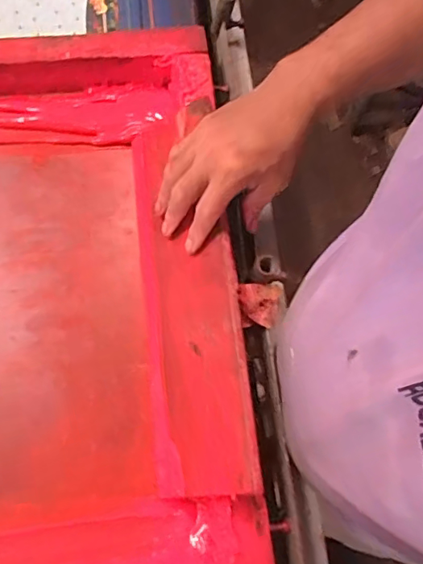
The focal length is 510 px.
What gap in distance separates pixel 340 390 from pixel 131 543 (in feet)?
0.836

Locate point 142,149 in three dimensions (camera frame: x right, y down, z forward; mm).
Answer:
(-82, -156, 603)

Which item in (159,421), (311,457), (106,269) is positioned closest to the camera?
(311,457)

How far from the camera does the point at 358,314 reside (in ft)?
1.231

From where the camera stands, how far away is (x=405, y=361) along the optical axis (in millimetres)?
313

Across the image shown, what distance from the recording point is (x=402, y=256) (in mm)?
330

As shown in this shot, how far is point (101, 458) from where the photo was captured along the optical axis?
0.495m

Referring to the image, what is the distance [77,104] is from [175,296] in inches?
11.08

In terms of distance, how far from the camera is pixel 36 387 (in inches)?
20.18

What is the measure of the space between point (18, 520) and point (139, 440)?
0.440 ft

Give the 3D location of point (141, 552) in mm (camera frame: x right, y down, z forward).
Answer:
(-66, 253, 471)

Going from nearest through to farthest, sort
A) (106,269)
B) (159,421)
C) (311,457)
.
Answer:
(311,457)
(159,421)
(106,269)

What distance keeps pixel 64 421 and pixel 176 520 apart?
146mm

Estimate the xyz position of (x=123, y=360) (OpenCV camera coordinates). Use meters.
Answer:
(-0.091, 0.082, 0.527)

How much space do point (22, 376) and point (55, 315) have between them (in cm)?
7.1

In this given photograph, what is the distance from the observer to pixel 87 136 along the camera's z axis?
0.612 metres

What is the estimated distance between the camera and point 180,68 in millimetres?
608

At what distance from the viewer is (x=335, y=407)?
1.280 ft

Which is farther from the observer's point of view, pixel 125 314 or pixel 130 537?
pixel 125 314

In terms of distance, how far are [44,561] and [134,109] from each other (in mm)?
501

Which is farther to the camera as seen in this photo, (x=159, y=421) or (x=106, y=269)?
(x=106, y=269)

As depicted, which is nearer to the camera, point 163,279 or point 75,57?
point 163,279

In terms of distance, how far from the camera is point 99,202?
586 mm
